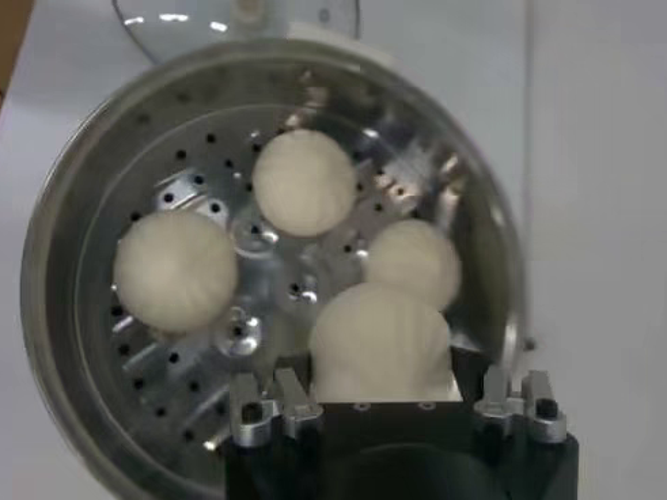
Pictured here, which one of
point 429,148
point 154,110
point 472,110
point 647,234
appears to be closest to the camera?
point 154,110

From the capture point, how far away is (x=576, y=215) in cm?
51.2

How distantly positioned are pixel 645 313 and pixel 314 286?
328 mm

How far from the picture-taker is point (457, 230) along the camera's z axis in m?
0.35

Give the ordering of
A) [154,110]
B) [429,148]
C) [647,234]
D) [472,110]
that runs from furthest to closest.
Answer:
1. [472,110]
2. [647,234]
3. [429,148]
4. [154,110]

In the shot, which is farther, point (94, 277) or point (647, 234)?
point (647, 234)

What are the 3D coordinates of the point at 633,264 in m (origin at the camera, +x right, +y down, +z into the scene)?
(0.305, 0.014, 0.432)

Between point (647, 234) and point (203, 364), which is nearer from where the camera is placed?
point (203, 364)

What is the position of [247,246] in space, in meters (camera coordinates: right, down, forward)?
(-0.061, -0.002, 0.328)

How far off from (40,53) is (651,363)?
2.193 ft

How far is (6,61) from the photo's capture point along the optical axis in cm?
119.3

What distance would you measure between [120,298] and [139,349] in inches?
1.52

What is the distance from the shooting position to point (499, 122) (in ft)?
1.98

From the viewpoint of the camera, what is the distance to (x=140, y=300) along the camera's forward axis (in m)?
0.27

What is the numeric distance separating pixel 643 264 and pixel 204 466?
43.2 cm

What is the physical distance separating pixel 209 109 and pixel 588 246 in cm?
42.1

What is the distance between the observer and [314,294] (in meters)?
0.33

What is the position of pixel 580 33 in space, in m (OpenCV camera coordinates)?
(0.315, -0.276, 0.550)

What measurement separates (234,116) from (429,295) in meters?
0.20

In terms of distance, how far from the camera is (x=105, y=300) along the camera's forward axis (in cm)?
29.3

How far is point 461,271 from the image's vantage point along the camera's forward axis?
1.130 ft

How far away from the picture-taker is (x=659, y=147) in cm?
42.6
